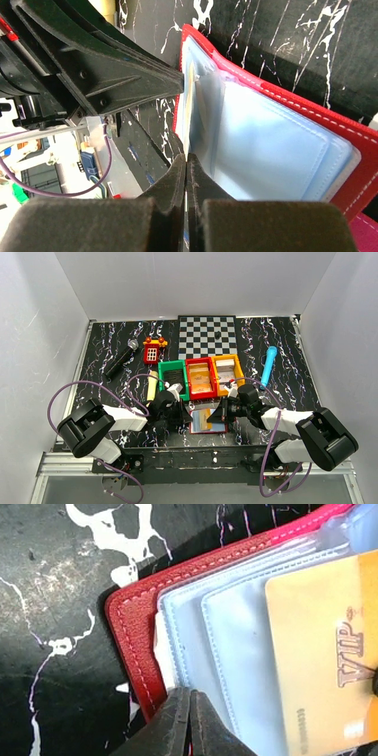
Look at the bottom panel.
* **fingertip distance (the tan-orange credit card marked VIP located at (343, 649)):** 5.7 cm
